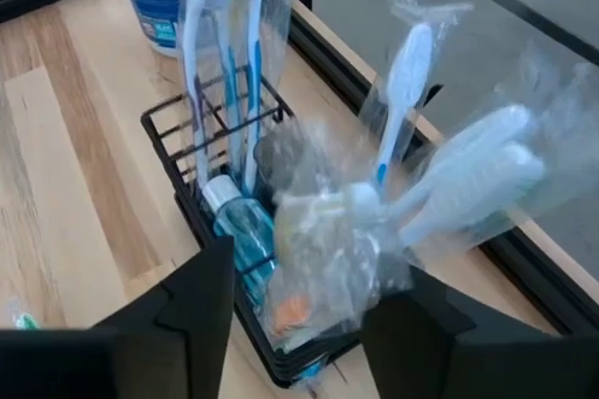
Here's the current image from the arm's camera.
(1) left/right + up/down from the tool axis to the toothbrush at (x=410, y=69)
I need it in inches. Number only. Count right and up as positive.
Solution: 1.8, 1.8
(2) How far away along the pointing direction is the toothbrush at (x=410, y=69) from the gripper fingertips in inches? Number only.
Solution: 2.1
